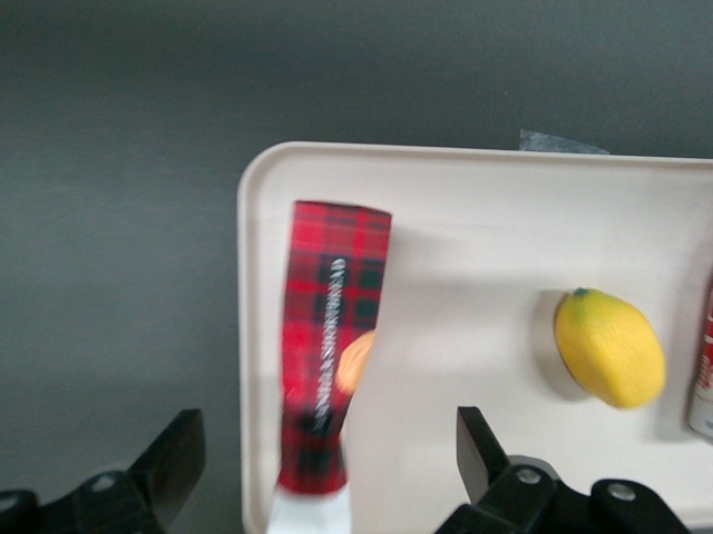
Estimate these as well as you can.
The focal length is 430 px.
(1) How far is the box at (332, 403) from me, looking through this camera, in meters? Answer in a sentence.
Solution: Relative to the camera, the box at (332, 403) sits at a depth of 0.173 meters.
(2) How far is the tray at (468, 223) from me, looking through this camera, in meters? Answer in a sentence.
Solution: Relative to the camera, the tray at (468, 223) sits at a depth of 0.286 meters.
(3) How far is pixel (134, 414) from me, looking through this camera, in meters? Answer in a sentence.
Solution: Relative to the camera, pixel (134, 414) sits at a depth of 0.268 meters.
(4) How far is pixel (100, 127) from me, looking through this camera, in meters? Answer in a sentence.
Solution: Relative to the camera, pixel (100, 127) sits at a depth of 0.253 meters.
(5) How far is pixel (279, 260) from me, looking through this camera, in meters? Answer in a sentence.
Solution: Relative to the camera, pixel (279, 260) sits at a depth of 0.271 meters.
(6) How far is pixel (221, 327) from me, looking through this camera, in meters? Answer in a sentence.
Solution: Relative to the camera, pixel (221, 327) sits at a depth of 0.270 meters.
